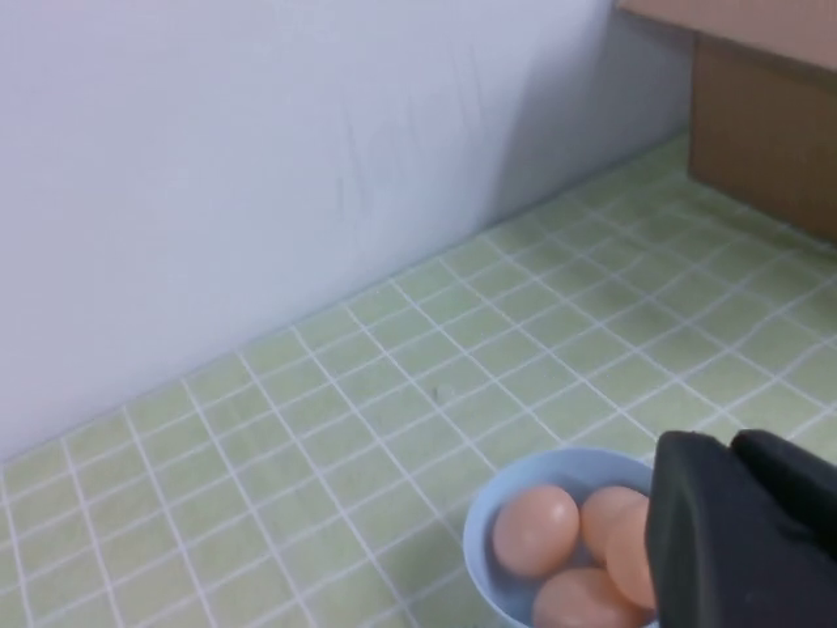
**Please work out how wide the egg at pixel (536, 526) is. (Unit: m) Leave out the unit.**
0.051

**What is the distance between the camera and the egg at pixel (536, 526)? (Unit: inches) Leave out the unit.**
16.3

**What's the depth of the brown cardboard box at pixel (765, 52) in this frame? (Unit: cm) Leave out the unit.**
56.8

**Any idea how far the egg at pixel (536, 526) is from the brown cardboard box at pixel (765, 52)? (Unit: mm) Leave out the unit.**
382

